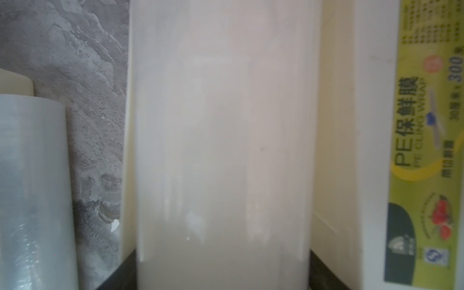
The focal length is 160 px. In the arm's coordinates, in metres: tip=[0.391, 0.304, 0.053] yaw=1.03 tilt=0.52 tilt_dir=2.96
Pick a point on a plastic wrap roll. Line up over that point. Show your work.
Plastic wrap roll: at (37, 247)
Where the gripper would land: (233, 209)
Error right in the image ≈ -0.140 m
Error up in the image ≈ -0.022 m
Image right, in the arm's axes = (cos(yaw), sin(yaw)) = (cos(1.03), sin(1.03)) = (0.515, 0.857)
Image up, in the arm's axes = (-sin(yaw), cos(yaw)) = (-0.857, 0.515)
Move = error right · image right + error up · image up = -0.140 · (0.515, 0.857) + (-0.022) · (-0.857, 0.515) = (-0.053, -0.131) m
Goal = tip + move = (0.391, 0.304) + (-0.053, -0.131) = (0.338, 0.173) m
Length of the move = √((-0.053)² + (-0.131)²) = 0.141 m
Lined up to begin with (within 0.02 m)? 0.141 ≥ 0.02, so no
